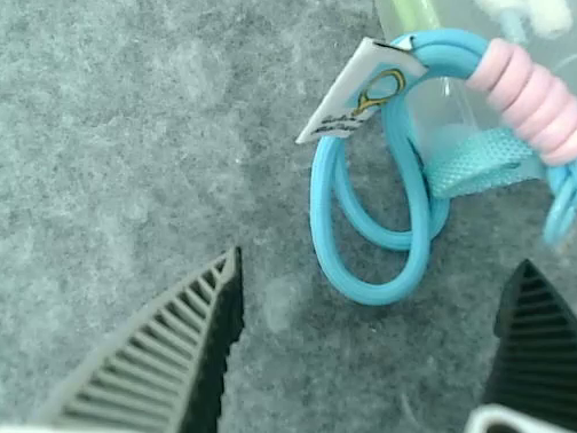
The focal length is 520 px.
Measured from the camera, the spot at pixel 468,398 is 6 inches away.
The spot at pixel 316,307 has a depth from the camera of 6 inches.
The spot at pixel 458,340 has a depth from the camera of 6 inches.
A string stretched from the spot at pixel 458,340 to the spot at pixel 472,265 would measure 1 inch.
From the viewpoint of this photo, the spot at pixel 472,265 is 6 inches away.
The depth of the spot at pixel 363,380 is 6 inches.
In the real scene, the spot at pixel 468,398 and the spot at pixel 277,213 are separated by 3 inches, point to point.
